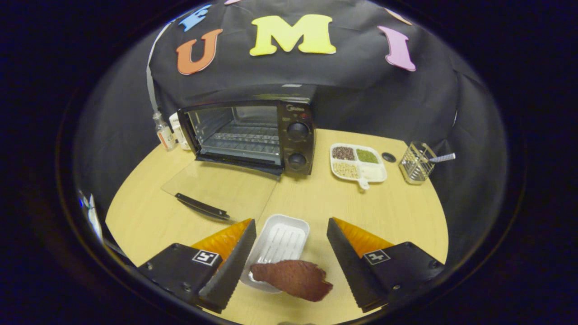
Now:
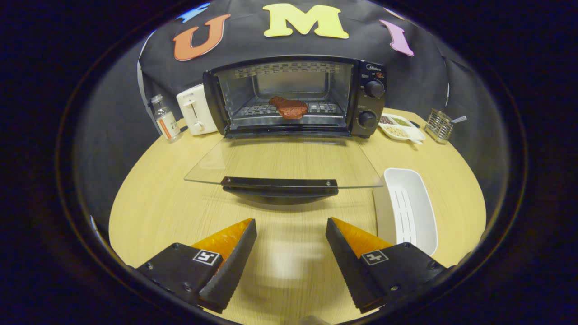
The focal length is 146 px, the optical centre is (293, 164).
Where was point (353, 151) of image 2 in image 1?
[281, 188]
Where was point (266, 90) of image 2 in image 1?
[244, 113]
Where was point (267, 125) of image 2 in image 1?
[224, 155]
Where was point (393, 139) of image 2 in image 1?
[338, 179]
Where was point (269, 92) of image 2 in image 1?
[246, 116]
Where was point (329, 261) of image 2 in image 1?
hidden
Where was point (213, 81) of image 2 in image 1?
[184, 118]
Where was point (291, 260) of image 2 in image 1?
hidden
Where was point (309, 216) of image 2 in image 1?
[216, 229]
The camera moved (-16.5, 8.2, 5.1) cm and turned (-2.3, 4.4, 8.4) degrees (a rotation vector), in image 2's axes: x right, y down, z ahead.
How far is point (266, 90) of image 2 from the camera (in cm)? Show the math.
In image 1: (244, 113)
Lens distortion: too large to triangulate
Estimated depth ≈ 42.5 cm
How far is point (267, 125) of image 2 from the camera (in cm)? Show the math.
In image 1: (224, 155)
Lens distortion: too large to triangulate
Estimated depth ≈ 29.1 cm
